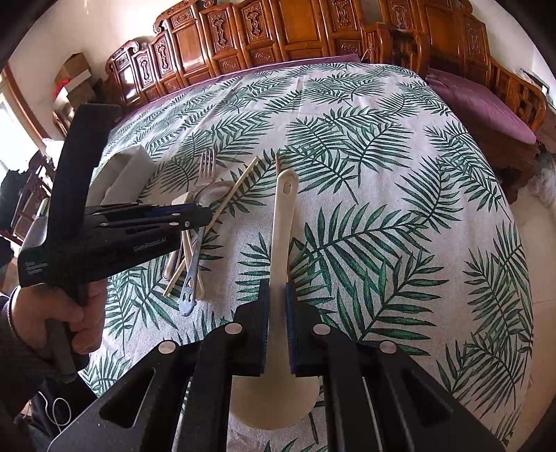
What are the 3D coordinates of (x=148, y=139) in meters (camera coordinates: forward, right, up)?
(0.430, -0.324, 0.240)

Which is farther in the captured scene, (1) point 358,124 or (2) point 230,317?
(1) point 358,124

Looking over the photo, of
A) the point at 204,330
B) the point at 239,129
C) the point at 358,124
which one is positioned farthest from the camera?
the point at 239,129

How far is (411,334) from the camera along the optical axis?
124mm

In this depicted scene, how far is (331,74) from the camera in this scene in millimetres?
396

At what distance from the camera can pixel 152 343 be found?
0.541 feet

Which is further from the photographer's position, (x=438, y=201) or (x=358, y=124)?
(x=358, y=124)

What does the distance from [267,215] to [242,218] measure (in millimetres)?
27

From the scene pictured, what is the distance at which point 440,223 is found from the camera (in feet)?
0.531

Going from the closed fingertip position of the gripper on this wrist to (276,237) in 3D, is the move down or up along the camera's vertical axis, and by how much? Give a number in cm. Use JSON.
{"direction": "up", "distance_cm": 3.5}

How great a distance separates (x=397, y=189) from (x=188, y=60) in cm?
152.6

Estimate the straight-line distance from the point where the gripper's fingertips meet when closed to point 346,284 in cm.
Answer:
6.1

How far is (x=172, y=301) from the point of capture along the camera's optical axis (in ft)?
0.606

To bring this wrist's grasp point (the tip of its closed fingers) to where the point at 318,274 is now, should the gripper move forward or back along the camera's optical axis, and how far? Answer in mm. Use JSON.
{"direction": "forward", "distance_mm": 40}

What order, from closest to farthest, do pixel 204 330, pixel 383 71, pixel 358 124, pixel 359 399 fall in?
1. pixel 359 399
2. pixel 204 330
3. pixel 358 124
4. pixel 383 71

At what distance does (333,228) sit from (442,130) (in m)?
0.257

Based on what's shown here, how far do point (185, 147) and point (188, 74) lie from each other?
1245mm

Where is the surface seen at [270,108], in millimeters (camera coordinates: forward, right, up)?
(339, -11, 227)

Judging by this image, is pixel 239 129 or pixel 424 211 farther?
pixel 239 129

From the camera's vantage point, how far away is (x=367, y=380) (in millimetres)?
62

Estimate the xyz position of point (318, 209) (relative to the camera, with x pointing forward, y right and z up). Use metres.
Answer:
(0.201, 0.039, 0.024)

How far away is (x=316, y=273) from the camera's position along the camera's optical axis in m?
0.170

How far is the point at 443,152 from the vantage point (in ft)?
0.671

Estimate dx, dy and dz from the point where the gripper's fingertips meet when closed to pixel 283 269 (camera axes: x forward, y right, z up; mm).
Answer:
(2, 3, 15)

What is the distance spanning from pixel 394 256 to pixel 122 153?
465 mm

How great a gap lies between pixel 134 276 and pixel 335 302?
0.223m

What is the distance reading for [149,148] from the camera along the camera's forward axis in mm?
388
